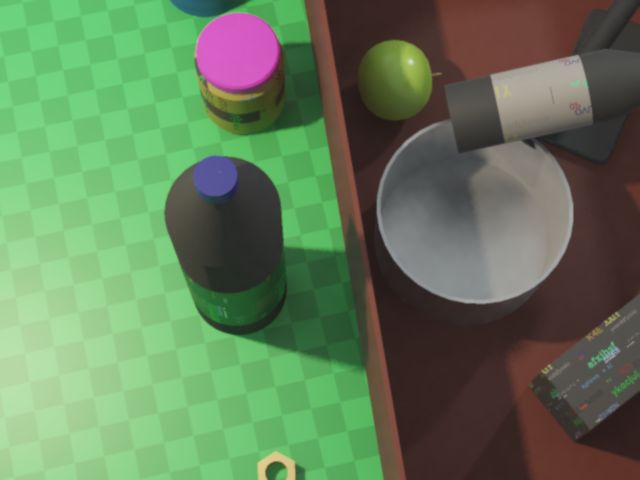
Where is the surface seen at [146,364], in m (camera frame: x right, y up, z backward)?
(-0.158, -0.113, -1.134)

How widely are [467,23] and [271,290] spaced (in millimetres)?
368

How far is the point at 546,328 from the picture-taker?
3.753ft

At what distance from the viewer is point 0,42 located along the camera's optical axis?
4.021 feet

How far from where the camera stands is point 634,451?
43.78 inches

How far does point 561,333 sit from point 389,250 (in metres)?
0.195

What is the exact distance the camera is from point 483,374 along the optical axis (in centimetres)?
113.1

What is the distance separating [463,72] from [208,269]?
0.408 meters

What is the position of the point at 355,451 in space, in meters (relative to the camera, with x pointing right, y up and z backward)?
(0.032, -0.189, -1.113)

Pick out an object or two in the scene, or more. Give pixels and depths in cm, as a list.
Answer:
- pot [477, 215]: 117.1 cm

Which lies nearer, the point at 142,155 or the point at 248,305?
the point at 248,305

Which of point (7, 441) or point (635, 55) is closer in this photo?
point (635, 55)

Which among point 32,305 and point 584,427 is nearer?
point 584,427

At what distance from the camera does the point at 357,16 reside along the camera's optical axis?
48.56 inches

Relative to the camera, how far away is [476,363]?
3.720 feet

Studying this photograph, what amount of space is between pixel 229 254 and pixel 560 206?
34.5 centimetres

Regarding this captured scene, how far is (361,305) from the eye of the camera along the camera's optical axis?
1067 mm

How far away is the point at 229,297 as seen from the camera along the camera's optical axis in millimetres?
1006
